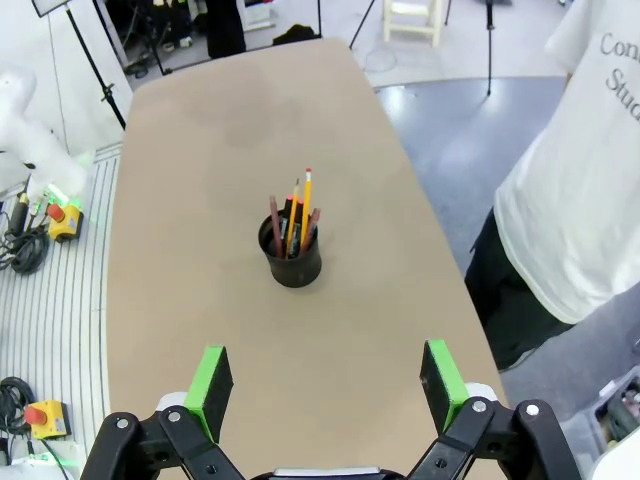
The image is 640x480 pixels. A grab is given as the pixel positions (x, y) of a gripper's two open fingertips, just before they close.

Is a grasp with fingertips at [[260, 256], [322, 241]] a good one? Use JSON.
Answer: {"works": true}

